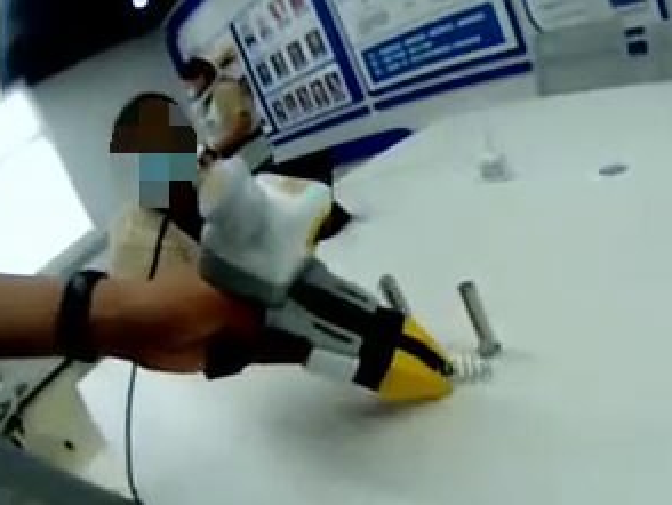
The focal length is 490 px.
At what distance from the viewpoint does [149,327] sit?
28.7 centimetres

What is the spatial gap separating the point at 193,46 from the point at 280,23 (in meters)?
1.356

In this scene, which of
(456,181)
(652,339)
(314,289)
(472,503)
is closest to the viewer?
(472,503)

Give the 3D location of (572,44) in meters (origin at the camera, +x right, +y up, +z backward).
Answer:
(0.958, 0.942, -1.766)

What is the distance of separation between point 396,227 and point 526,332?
34.9cm

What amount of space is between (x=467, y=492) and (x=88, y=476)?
2.493 metres

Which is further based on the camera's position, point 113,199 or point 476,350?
point 113,199

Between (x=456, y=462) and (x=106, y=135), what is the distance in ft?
15.677

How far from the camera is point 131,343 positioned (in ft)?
0.953

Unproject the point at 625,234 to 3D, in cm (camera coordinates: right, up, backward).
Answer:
(25.6, 2.2, -37.4)

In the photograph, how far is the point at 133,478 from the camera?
1.291ft

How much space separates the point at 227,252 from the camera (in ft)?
0.905

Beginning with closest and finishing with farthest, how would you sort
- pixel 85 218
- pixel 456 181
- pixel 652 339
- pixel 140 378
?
pixel 652 339, pixel 140 378, pixel 456 181, pixel 85 218

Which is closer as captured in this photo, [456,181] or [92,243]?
[456,181]

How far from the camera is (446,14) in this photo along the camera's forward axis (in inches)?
92.21

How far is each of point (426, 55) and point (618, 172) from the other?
2340 mm

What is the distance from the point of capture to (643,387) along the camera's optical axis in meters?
0.222

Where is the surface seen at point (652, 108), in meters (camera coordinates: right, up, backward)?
(0.541, 0.279, -0.694)

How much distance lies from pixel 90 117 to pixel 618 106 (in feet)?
15.006

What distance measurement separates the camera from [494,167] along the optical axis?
61.9cm

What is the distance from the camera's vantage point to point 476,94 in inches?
98.43

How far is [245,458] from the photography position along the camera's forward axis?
34.5 centimetres

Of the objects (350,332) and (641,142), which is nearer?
(350,332)
